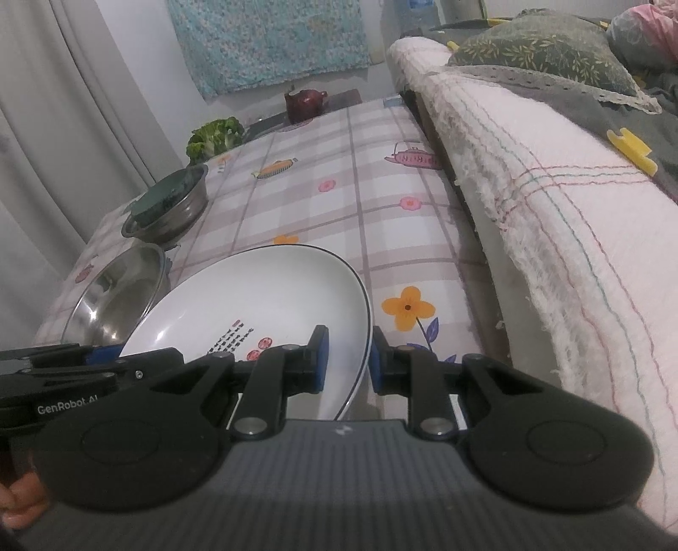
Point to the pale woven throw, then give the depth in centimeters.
(551, 221), 15 centimeters
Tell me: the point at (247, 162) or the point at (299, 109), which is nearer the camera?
The point at (247, 162).
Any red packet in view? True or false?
False.
